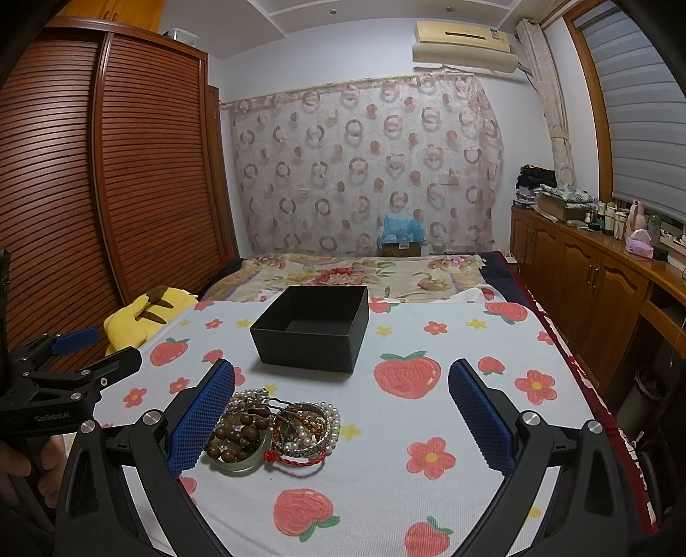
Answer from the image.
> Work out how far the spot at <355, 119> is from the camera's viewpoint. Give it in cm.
The depth is 181.9 cm.
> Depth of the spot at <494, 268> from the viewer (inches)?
About 47.5 in from the camera.
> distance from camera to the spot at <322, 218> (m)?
I'd say 2.210 m.
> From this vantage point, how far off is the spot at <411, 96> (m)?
Around 1.647 m.
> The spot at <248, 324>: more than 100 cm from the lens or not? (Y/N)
N.
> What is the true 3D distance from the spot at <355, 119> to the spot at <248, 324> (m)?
2.007 m
